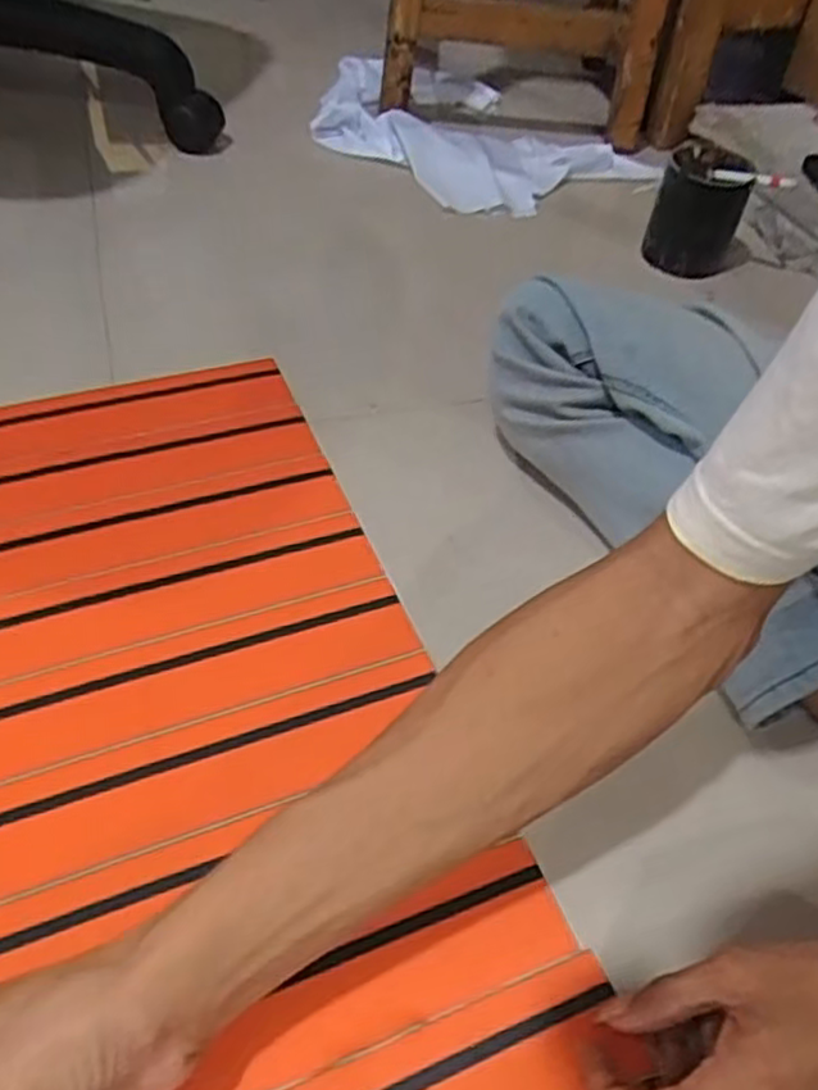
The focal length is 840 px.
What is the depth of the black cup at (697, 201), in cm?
82.9
